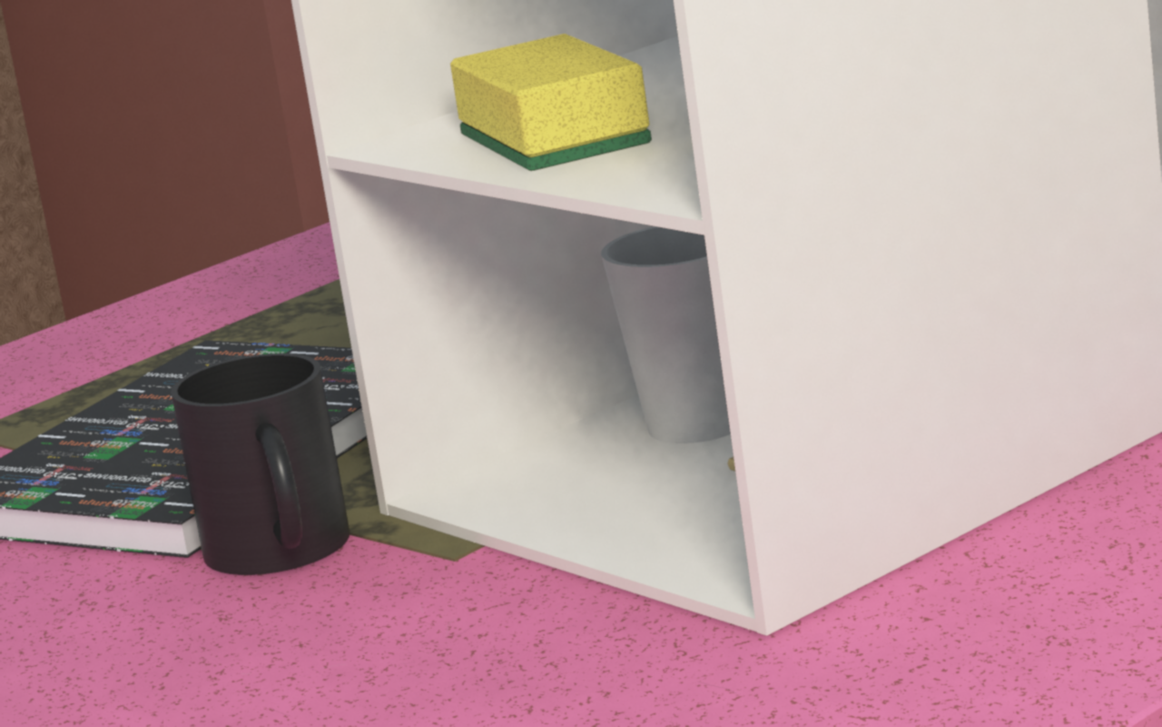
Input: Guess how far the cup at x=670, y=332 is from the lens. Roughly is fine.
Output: ~144 cm
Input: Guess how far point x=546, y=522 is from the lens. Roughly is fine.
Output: ~139 cm
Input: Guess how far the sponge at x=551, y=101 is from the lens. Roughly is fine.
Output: ~130 cm
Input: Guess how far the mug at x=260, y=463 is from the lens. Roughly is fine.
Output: ~138 cm
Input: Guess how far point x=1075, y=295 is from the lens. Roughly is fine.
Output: ~135 cm
